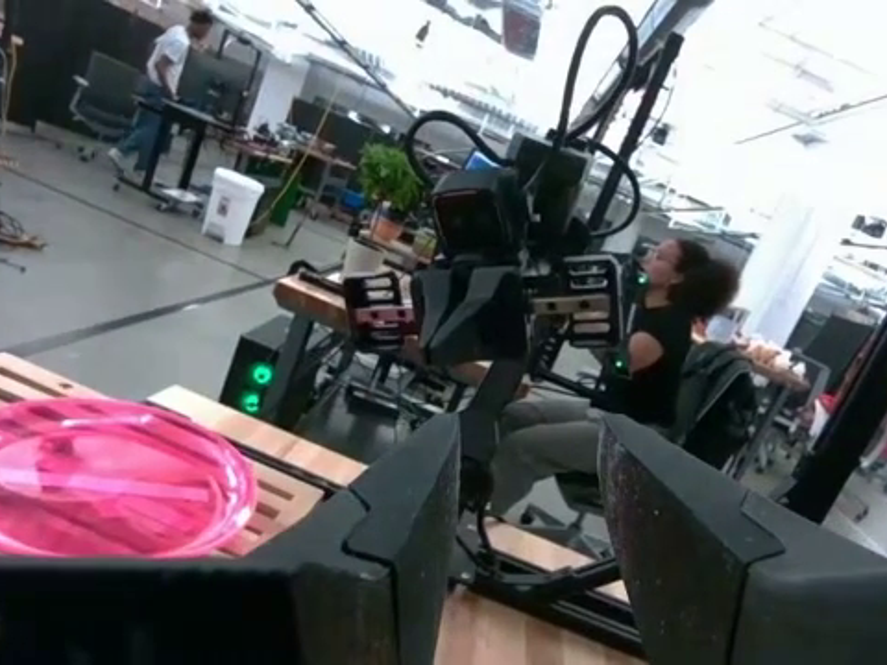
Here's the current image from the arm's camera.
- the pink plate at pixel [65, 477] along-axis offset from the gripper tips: 183 millimetres
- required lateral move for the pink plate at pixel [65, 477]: Left
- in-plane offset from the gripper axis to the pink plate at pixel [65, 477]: 241 millimetres left / 129 millimetres down
